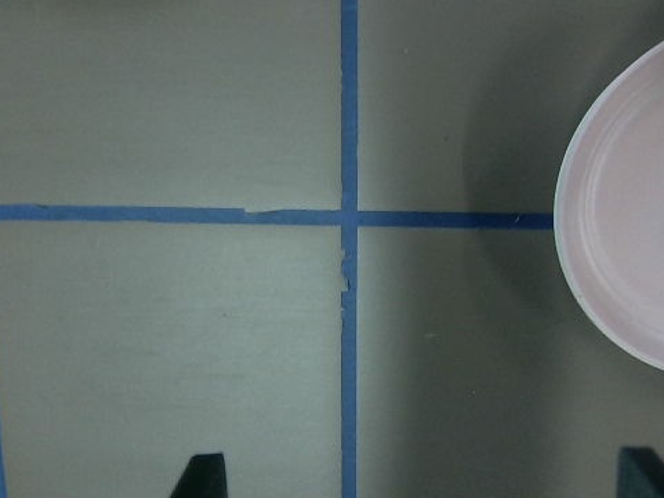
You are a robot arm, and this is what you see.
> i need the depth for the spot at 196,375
42.3 centimetres
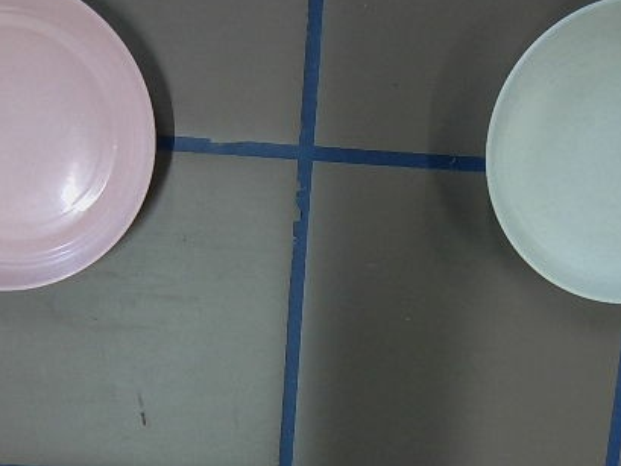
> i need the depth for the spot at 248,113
48.2 centimetres
